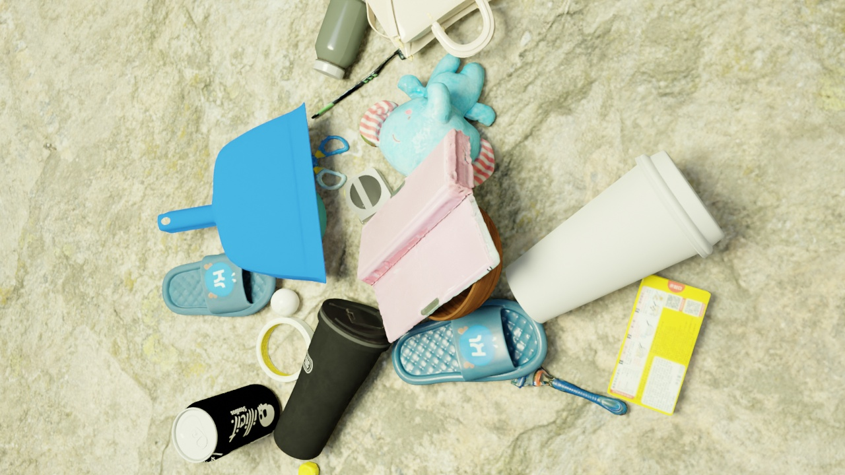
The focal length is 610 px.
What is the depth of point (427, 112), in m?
0.720
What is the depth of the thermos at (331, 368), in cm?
82.2
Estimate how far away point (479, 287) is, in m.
0.693
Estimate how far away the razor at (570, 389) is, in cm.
74.8
